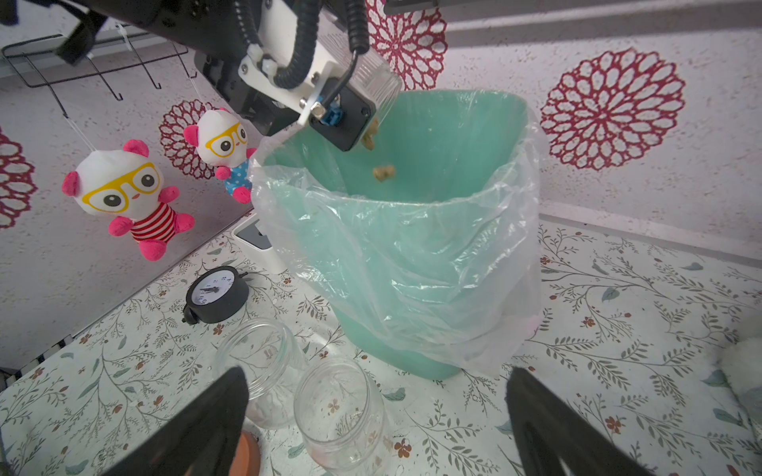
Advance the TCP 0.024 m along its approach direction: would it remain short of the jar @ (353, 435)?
Yes.
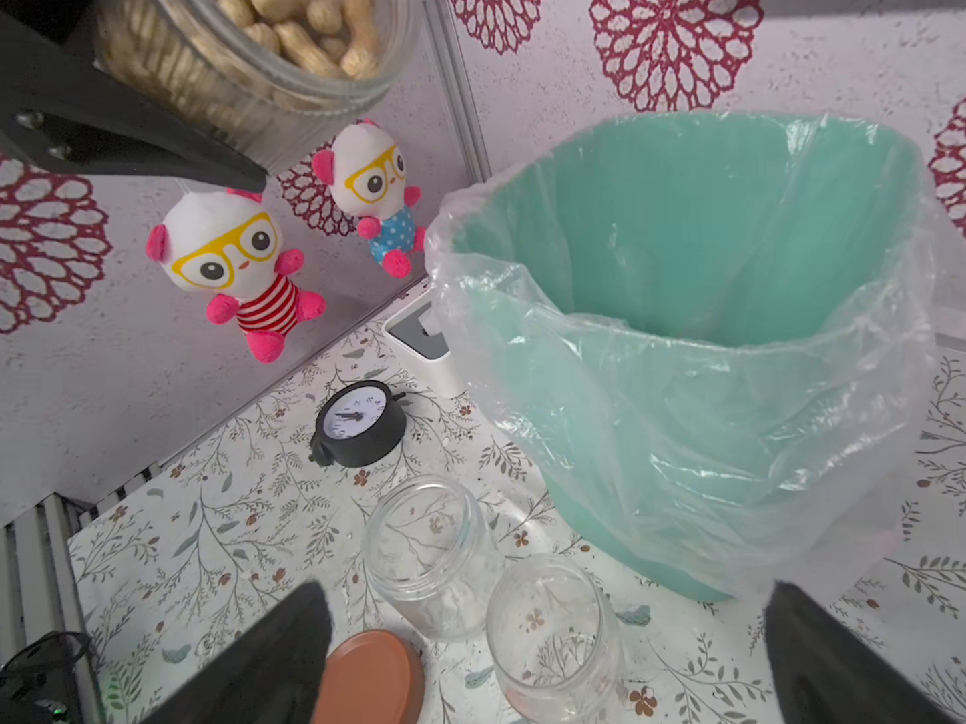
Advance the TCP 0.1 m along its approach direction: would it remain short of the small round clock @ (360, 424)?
Yes.
